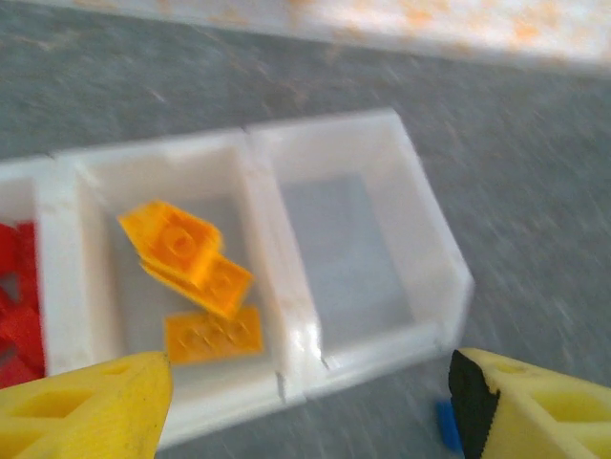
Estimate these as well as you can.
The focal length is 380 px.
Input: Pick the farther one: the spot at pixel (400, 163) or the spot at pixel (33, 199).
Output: The spot at pixel (400, 163)
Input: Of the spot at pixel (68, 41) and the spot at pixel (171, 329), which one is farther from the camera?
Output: The spot at pixel (68, 41)
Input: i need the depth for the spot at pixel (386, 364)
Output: Around 0.263 metres
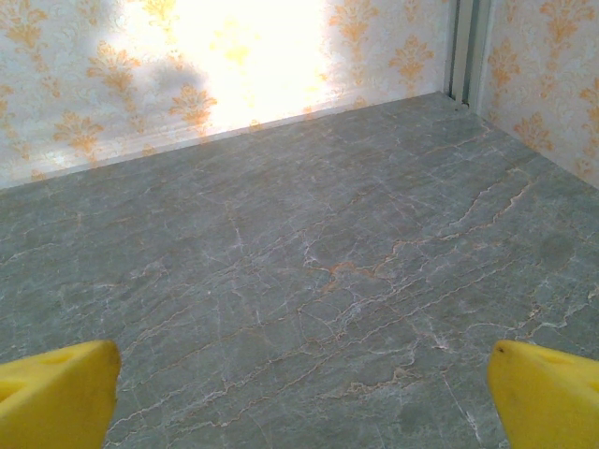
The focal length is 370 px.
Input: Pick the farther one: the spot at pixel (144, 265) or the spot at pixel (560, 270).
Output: The spot at pixel (144, 265)
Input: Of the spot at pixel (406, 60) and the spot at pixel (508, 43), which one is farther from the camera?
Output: The spot at pixel (406, 60)
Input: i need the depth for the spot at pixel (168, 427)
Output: Around 0.180 metres
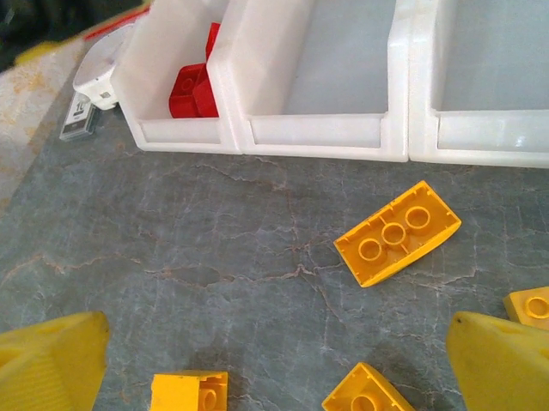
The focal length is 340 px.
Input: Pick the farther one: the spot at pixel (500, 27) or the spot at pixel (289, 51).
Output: The spot at pixel (289, 51)
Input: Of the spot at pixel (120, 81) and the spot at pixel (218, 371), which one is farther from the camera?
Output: The spot at pixel (120, 81)
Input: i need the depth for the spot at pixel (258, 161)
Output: Around 0.282 metres
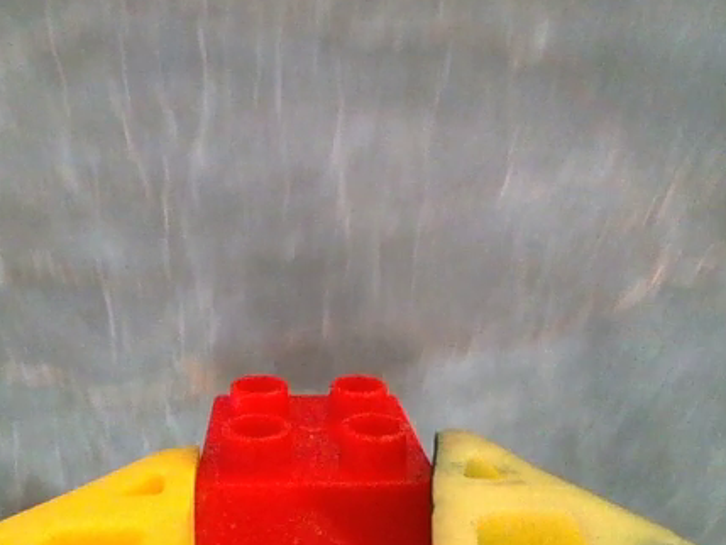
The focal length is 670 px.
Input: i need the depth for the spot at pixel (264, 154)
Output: Around 0.170 metres
